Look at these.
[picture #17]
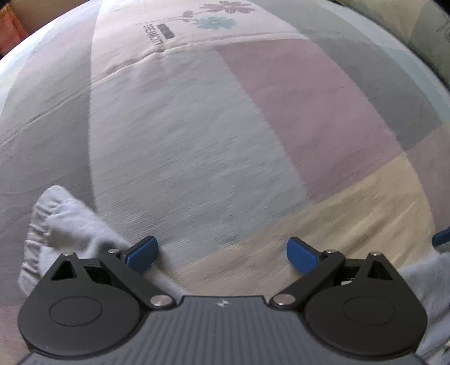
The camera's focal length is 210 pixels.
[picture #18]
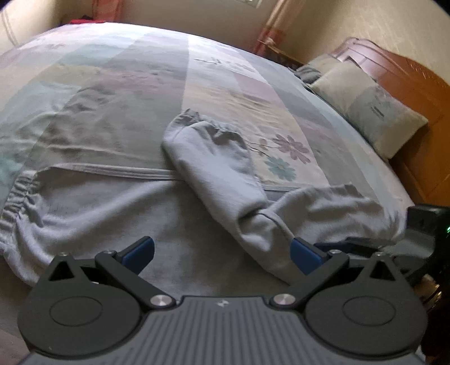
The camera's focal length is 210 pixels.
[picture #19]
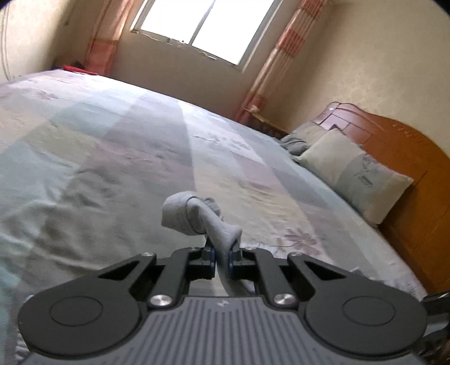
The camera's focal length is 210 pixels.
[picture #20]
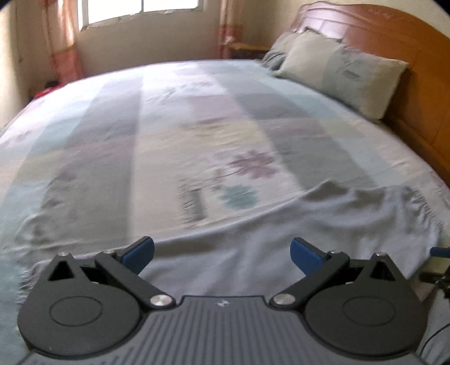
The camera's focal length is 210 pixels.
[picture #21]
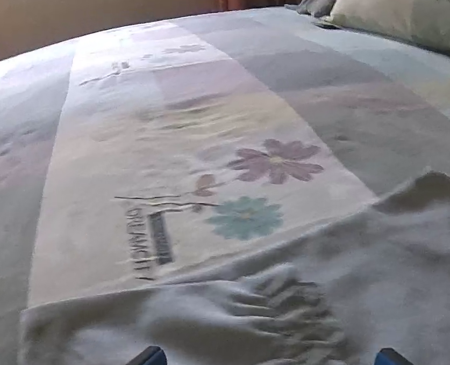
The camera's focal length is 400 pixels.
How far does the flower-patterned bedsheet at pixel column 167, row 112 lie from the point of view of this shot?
58.8cm
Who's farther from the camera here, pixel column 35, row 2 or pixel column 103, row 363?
Pixel column 35, row 2
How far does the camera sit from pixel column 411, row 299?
26.4cm
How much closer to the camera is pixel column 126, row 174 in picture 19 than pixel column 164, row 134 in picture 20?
16.3cm
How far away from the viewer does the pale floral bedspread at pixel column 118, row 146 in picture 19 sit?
42.6cm
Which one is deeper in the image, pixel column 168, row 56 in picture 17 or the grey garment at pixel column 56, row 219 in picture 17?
Pixel column 168, row 56 in picture 17
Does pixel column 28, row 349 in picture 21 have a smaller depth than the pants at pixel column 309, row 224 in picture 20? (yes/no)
Yes
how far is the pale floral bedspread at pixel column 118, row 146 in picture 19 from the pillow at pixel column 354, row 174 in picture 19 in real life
107.5cm
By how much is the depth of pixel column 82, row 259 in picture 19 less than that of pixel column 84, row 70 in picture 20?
142.8cm
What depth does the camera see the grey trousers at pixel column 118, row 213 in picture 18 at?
21.0cm
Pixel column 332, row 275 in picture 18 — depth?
7.2cm
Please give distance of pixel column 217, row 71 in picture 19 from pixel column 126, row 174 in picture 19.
213.2cm
